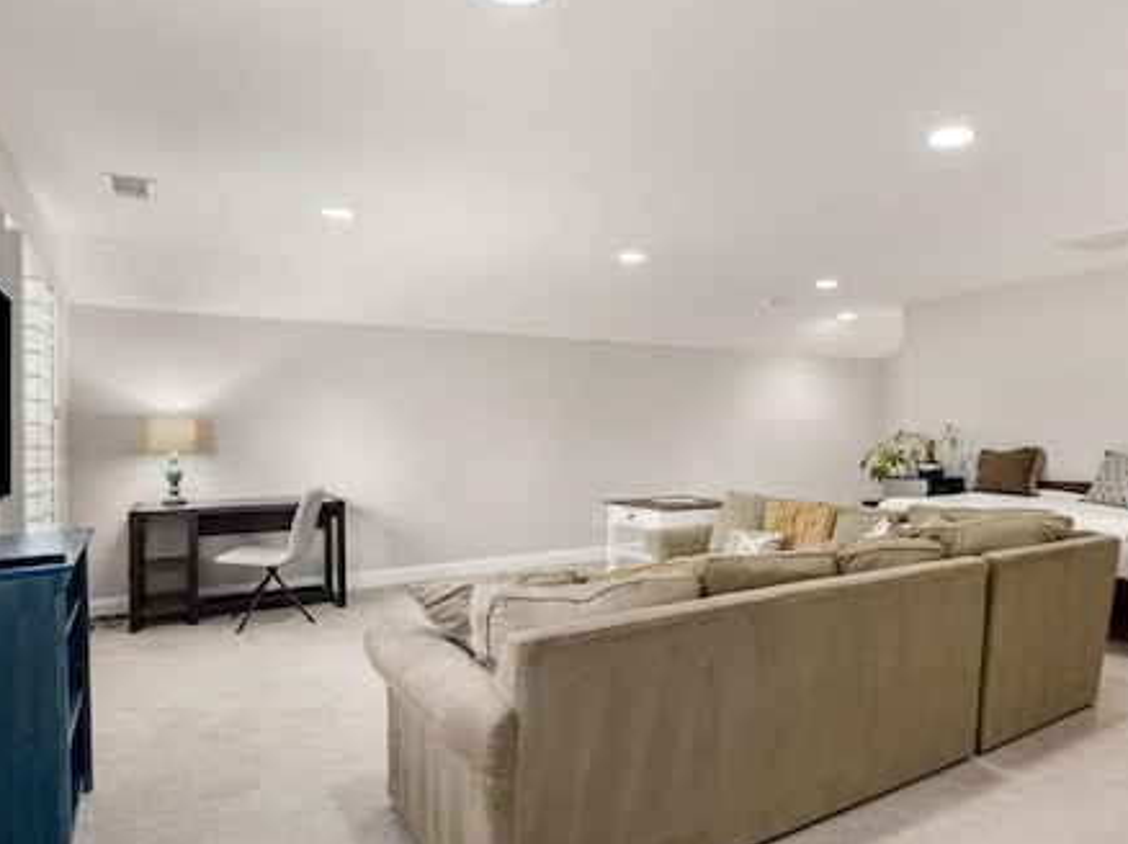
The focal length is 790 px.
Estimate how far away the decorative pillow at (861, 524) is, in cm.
398.2
